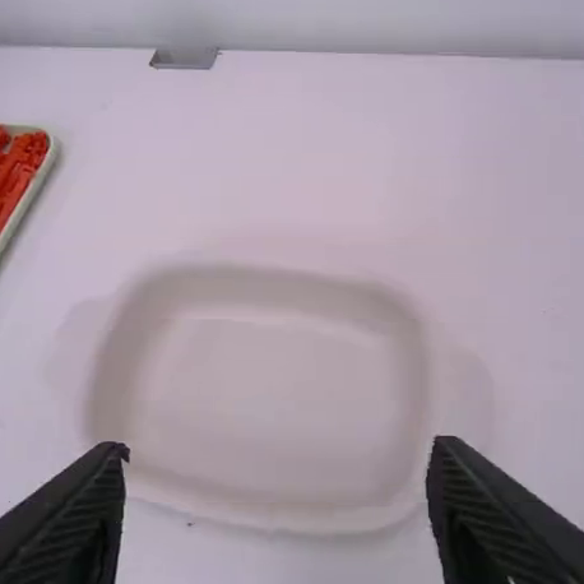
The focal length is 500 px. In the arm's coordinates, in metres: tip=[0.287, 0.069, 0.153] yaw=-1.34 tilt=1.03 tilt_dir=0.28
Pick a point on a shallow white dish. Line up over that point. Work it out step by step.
Shallow white dish: at (263, 392)
Going straight down, the gripper lands at: (317, 552)
Offset right in the image ≈ -0.028 m
Offset up in the image ≈ 0.087 m
Image right, in the arm's axes = (cos(yaw), sin(yaw)) = (cos(-1.34), sin(-1.34)) = (0.229, -0.973)
Image up, in the arm's axes = (-sin(yaw), cos(yaw)) = (0.973, 0.229)
Move = offset right × image right + offset up × image up = -0.028 × (0.229, -0.973) + 0.087 × (0.973, 0.229) = (0.078, 0.047) m
Goal = tip + move = (0.287, 0.069) + (0.078, 0.047) = (0.365, 0.116) m
Distance to move = √(0.078² + 0.047²) = 0.091 m
Lined up already (within 0.02 m)? 0.091 ≥ 0.02, so no
